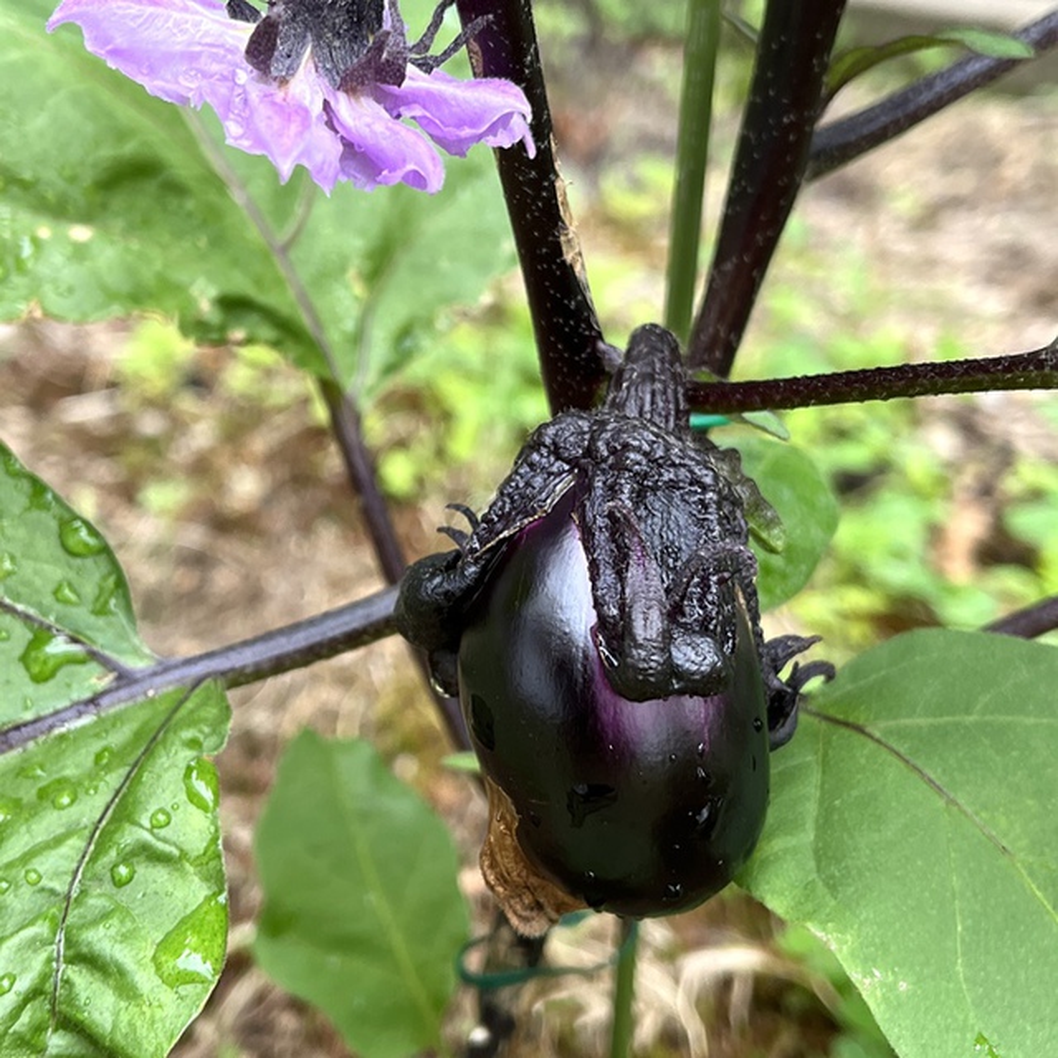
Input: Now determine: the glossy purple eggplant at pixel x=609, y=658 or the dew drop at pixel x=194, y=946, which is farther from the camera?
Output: dew drop
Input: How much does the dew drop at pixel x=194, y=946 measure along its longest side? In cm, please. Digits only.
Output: 2
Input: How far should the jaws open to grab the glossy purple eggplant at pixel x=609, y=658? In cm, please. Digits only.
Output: 6
